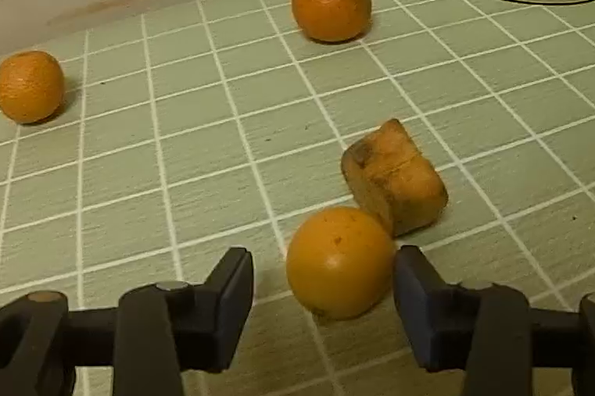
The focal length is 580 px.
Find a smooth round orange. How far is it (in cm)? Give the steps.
Pixel: (339, 258)
Endpoints: (331, 317), (347, 207)
Apparent span = sqrt((347 - 331)**2 + (317 - 207)**2) = 111 px
Physical span ~ 3.3 cm
Depth = focal length * physical span / apparent span = 580 * 3.3 / 111 = 17.2 cm
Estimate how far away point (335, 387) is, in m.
0.155
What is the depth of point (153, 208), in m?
0.223
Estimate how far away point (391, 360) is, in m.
0.160
